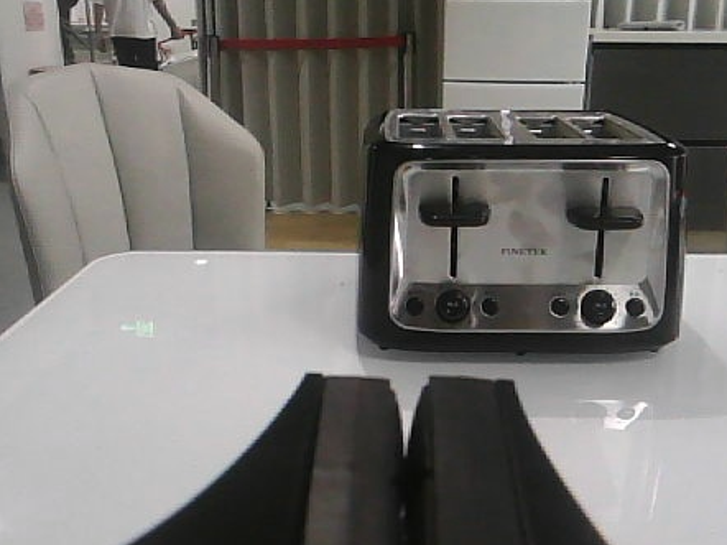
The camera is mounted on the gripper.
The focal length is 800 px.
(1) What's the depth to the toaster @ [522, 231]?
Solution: 62.3 centimetres.
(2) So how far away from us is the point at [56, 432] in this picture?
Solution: 55.6 centimetres.
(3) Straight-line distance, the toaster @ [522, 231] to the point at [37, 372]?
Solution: 39.2 centimetres.
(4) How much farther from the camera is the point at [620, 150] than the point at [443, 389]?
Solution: 49.3 centimetres.
